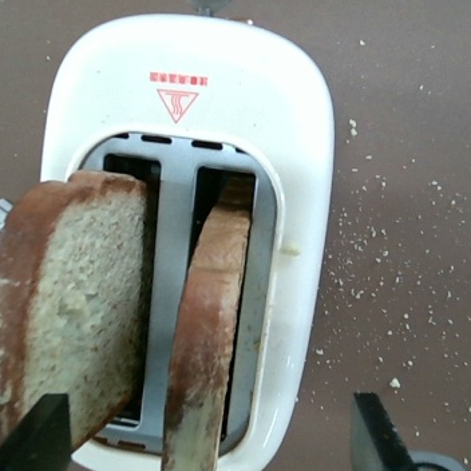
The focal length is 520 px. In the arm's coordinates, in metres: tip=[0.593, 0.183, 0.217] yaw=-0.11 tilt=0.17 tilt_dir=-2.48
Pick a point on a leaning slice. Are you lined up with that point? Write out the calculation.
Leaning slice: at (67, 301)
Going straight down, the gripper lands at: (211, 407)
Gap right in the image ~ -0.052 m
Gap up in the image ~ 0.030 m
Image right, in the arm's axes = (cos(yaw), sin(yaw)) = (cos(-0.11), sin(-0.11)) = (0.994, -0.110)
Image up, in the arm's axes = (-sin(yaw), cos(yaw)) = (0.110, 0.994)
Move = gap right * image right + gap up * image up = -0.052 * (0.994, -0.110) + 0.030 * (0.110, 0.994) = (-0.048, 0.036) m
New position = tip + move = (0.593, 0.183) + (-0.048, 0.036) = (0.545, 0.219) m
Length of the move = sqrt((-0.048)**2 + 0.036**2) = 0.060 m
Lined up (within 0.02 m)? 0.060 >= 0.02, so no
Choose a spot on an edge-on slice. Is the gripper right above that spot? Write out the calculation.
Edge-on slice: at (206, 353)
Going straight down, the gripper lands at: (211, 407)
Gap right in the image ~ -0.001 m
Gap up in the image ~ 0.019 m
Image right, in the arm's axes = (cos(yaw), sin(yaw)) = (cos(-0.11), sin(-0.11)) = (0.994, -0.110)
Image up, in the arm's axes = (-sin(yaw), cos(yaw)) = (0.110, 0.994)
Move = gap right * image right + gap up * image up = -0.001 * (0.994, -0.110) + 0.019 * (0.110, 0.994) = (0.001, 0.019) m
New position = tip + move = (0.593, 0.183) + (0.001, 0.019) = (0.594, 0.202) m
Length of the move = sqrt(0.001**2 + 0.019**2) = 0.019 m
Lined up (within 0.02 m)? 0.019 < 0.02, so yes
